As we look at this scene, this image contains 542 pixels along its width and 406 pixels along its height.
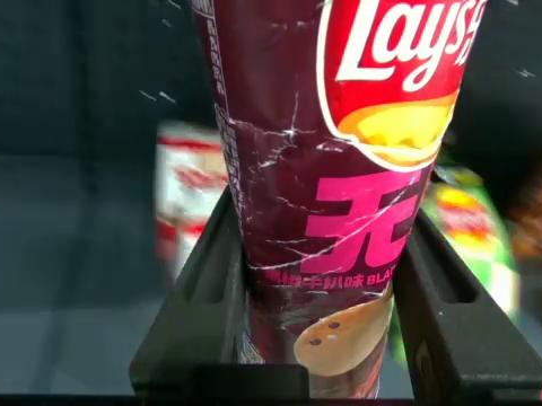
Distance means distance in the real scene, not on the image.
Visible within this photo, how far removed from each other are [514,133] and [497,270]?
0.273m

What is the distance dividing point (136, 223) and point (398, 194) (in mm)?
415

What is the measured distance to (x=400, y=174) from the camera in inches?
2.72

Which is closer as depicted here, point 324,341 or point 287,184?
point 287,184

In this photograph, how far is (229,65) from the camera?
61mm

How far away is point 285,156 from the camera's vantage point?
0.218 ft

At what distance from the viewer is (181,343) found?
0.071 metres

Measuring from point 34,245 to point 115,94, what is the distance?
177 millimetres

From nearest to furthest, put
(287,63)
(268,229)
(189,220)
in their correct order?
(287,63), (268,229), (189,220)

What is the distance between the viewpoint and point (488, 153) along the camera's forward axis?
1.787ft

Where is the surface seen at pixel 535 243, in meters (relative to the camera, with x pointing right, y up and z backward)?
(0.382, -0.058, -0.516)

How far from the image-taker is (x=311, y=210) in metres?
0.073

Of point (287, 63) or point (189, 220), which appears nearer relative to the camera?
point (287, 63)

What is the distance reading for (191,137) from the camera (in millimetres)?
341

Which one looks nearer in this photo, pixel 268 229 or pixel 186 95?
pixel 268 229

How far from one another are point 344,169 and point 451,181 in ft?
1.266

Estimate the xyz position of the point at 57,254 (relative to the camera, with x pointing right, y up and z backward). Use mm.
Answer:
(-218, -52, -389)

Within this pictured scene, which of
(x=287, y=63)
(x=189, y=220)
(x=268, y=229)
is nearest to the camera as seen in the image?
(x=287, y=63)

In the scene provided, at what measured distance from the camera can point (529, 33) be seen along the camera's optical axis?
0.439 meters

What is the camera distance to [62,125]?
405mm

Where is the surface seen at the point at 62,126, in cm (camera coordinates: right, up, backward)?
(-22.1, 8.1, -40.5)

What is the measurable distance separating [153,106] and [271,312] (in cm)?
36.2
